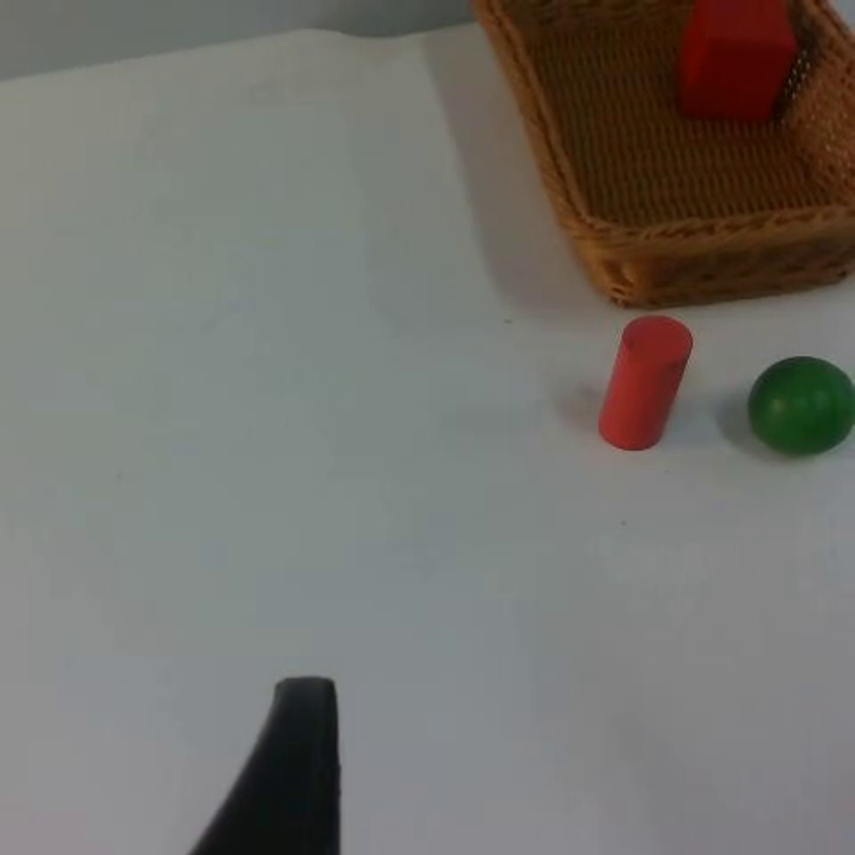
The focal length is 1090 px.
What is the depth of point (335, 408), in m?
0.532
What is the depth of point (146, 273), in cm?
60.1
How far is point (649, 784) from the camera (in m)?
0.407
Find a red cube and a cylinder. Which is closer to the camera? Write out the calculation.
Red cube: pixel (738, 52), depth ≈ 62.4 cm
Cylinder: pixel (654, 348), depth ≈ 46.9 cm
Depths: 46.9 < 62.4
Closer to the camera: cylinder
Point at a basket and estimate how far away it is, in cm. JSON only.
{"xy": [638, 179], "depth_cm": 62.5}
